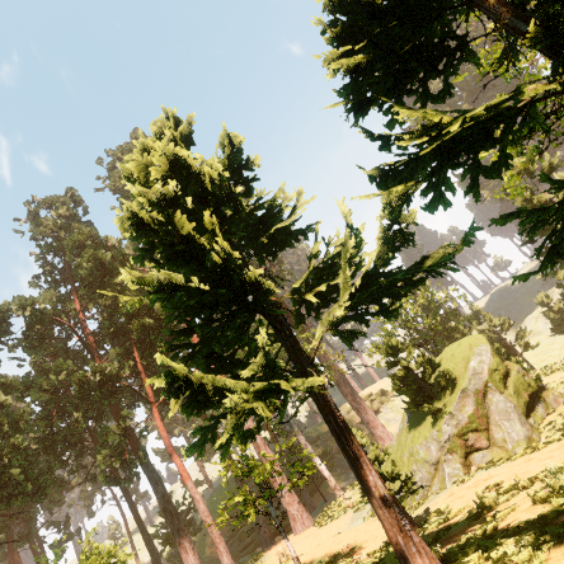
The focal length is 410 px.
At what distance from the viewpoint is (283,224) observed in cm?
923

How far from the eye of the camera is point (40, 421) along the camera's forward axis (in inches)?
1041

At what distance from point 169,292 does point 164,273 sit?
384mm

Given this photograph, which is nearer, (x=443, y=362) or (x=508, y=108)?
(x=508, y=108)

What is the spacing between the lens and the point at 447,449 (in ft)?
59.5

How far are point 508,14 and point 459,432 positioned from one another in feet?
56.0

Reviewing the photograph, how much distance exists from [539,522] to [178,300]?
6908 mm

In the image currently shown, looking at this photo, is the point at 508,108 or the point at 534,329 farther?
the point at 534,329

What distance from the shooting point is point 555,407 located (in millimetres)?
20035

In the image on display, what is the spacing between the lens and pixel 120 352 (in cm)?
2917

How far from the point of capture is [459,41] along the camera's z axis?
5.01 meters

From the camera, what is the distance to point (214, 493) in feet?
160

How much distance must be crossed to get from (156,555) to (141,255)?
28441mm

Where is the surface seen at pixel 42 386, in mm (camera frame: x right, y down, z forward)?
(-17149, 7447, 28032)

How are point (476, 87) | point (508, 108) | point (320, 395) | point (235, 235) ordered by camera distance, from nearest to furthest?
point (508, 108) → point (320, 395) → point (235, 235) → point (476, 87)

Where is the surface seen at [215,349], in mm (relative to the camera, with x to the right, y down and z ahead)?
(-1664, 1643, 9885)

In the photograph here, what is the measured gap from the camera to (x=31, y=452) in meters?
26.1

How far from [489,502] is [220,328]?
7.88 m

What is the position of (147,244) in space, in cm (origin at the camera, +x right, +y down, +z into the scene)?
(-290, -81, 850)

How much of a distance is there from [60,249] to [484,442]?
111 ft

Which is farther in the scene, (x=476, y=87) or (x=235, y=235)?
(x=476, y=87)

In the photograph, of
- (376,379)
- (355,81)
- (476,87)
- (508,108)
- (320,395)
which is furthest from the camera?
(376,379)

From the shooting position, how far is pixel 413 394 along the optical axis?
70.7 ft
